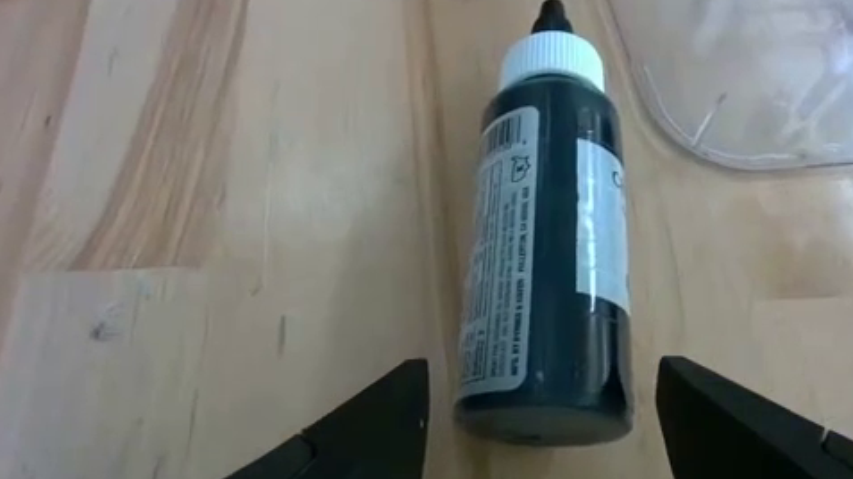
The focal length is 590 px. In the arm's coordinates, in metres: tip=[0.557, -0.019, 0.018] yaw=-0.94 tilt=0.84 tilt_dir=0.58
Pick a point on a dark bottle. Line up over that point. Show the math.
Dark bottle: pixel (542, 256)
Going straight down, the gripper lands at: (558, 389)
Gap right in the image ≈ -0.004 m
Gap up in the image ≈ 0.020 m
Image right, in the arm's axes = (cos(yaw), sin(yaw)) = (cos(-0.94), sin(-0.94)) = (0.590, -0.808)
Image up, in the arm's axes = (-sin(yaw), cos(yaw)) = (0.808, 0.590)
Move = gap right * image right + gap up * image up = -0.004 * (0.590, -0.808) + 0.020 * (0.808, 0.590) = (0.014, 0.015) m
Goal = tip + move = (0.557, -0.019) + (0.014, 0.015) = (0.571, -0.004) m
Distance to move = sqrt(0.014^2 + 0.015^2) = 0.021 m
Already lined up (within 0.02 m)? 0.021 >= 0.02, so no
